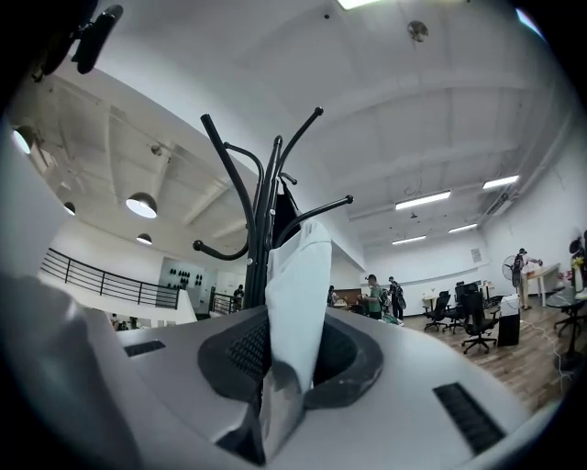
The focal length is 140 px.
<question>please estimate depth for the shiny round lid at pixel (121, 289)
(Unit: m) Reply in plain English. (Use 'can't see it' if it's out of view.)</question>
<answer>can't see it</answer>
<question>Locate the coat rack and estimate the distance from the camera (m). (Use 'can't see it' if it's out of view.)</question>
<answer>(265, 198), 0.28 m</answer>
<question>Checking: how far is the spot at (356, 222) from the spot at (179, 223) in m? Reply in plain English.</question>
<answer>About 6.76 m.</answer>
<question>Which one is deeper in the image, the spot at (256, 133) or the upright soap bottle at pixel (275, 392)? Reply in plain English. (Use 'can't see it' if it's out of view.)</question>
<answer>can't see it</answer>
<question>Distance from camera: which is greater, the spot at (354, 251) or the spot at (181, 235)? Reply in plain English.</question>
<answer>It's the spot at (181, 235).</answer>
